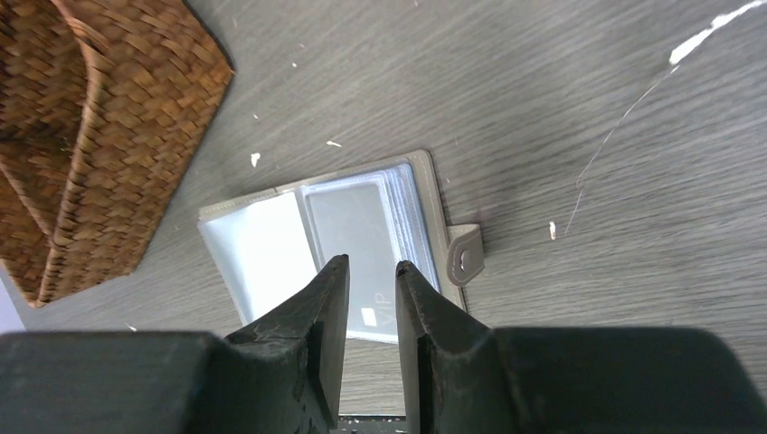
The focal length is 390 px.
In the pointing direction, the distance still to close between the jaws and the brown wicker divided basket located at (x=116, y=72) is 0.094 metres.
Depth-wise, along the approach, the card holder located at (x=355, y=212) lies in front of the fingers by 0.057 metres.
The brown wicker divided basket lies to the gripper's left.
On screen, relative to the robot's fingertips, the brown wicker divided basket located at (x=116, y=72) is higher.
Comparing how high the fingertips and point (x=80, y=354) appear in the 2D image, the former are higher.
